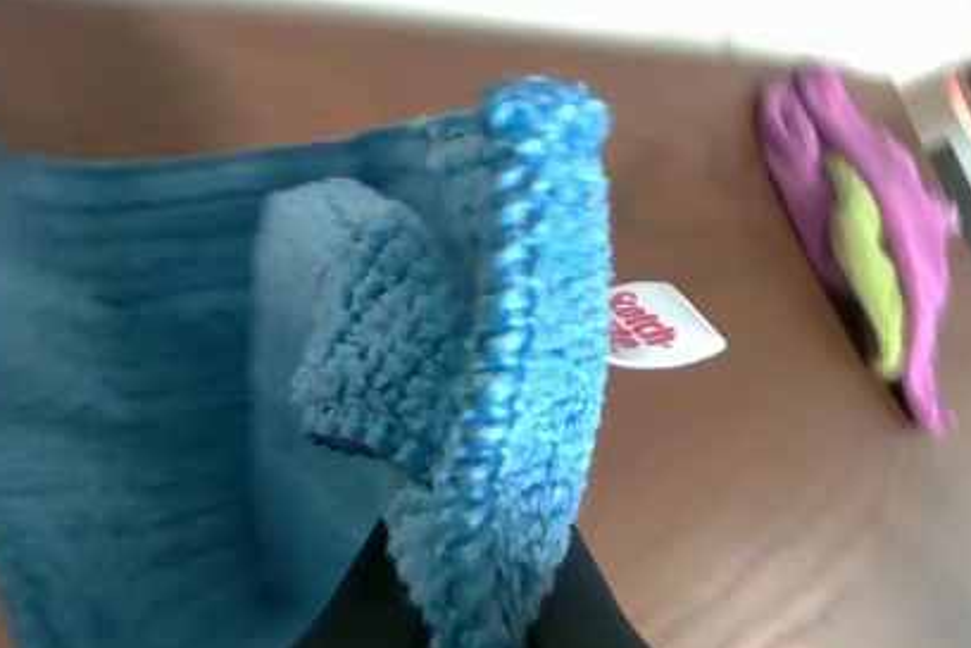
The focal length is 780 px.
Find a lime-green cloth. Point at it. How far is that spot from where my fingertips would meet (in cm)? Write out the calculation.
Where the fingertips would meet: at (461, 504), depth ~ 9.5 cm
Lime-green cloth: at (857, 241), depth ~ 54.0 cm
Forward = object depth - fingertip depth = 54.0 - 9.5 = 44.5 cm
Right of the fingertips ~ 27.4 cm
Down from the fingertips ~ -2.6 cm
Distance = sqrt(forward**2 + right**2 + down**2) = sqrt(44.5**2 + 27.4**2 + (-2.6)**2) = 52.3 cm
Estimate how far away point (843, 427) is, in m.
0.523
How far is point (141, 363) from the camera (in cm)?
22.2
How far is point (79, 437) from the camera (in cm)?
20.5
